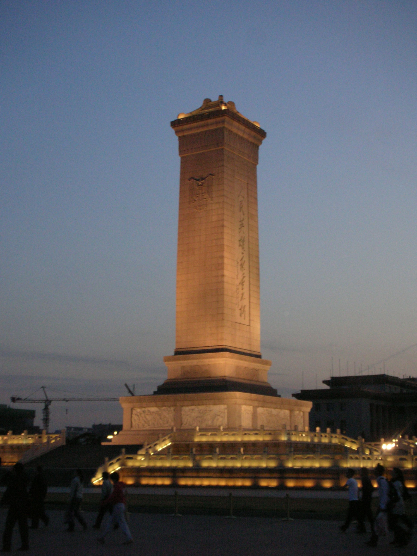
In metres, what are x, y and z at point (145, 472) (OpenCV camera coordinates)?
(-2.67, 8.22, 31.16)

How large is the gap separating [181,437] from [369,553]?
24152 millimetres

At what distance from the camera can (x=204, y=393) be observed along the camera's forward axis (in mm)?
40531

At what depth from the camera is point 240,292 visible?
1751 inches

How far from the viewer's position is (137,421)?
4241 centimetres

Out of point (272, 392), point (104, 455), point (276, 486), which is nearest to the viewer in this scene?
point (276, 486)

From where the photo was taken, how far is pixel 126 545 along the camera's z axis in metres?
14.7

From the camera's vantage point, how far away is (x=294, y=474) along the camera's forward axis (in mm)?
28672

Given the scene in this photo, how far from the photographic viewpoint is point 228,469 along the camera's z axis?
29.8 metres

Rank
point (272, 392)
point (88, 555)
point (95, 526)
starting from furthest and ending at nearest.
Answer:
point (272, 392), point (95, 526), point (88, 555)

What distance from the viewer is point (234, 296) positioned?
43938mm

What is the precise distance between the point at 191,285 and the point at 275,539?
2945cm

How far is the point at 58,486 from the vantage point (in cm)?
3228

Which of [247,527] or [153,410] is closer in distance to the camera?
[247,527]

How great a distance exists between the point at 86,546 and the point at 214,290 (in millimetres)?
29292

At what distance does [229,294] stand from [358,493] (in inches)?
889

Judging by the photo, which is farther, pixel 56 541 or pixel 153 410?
pixel 153 410

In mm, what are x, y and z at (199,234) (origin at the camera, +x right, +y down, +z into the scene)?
(-549, -2627, 44438)

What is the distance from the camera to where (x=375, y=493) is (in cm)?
2662

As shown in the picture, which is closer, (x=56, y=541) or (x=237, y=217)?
(x=56, y=541)

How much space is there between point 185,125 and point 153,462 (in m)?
22.6

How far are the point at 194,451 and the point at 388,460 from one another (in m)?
8.37

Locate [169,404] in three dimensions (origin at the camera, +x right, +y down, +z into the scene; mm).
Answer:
(-2185, 7121, 41438)
